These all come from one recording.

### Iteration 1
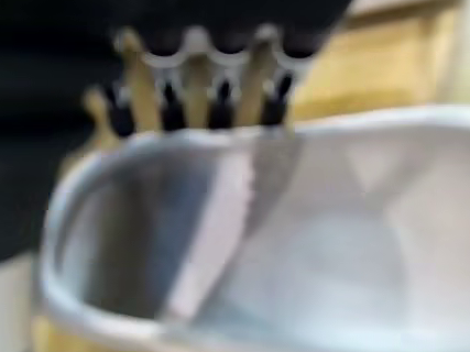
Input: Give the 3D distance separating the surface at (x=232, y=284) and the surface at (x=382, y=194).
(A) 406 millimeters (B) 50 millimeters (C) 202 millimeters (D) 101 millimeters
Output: B
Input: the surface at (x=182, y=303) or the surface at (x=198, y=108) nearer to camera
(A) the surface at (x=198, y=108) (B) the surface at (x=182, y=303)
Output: B
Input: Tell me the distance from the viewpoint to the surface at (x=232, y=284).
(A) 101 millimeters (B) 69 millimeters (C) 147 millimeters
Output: A
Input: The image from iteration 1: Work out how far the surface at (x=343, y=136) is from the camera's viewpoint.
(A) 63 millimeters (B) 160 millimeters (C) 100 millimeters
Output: C
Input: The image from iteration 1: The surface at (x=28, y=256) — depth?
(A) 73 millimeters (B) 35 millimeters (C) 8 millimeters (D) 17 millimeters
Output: A

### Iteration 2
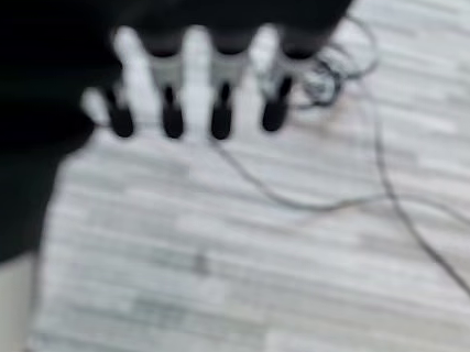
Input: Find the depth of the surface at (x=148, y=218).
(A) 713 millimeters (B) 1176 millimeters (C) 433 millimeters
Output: C
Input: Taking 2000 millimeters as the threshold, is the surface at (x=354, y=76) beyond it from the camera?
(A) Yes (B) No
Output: B
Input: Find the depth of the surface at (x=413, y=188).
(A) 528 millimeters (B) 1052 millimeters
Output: A
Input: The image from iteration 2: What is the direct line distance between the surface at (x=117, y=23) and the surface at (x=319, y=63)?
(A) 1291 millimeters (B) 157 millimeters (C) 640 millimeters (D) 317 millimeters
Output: C
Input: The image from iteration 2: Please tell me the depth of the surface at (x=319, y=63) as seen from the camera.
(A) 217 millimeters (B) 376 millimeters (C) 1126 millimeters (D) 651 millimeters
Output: D
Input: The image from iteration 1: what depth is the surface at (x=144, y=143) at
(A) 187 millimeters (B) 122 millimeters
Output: B
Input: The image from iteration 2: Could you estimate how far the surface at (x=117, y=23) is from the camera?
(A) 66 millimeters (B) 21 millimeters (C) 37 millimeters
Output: A
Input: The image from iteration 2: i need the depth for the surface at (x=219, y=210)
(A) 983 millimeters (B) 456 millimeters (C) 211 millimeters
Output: B
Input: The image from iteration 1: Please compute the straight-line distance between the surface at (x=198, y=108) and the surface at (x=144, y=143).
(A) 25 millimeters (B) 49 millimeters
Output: B
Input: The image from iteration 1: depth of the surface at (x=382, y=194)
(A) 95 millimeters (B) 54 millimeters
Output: A
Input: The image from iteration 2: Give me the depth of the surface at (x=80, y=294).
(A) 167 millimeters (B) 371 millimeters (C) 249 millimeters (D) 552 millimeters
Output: B
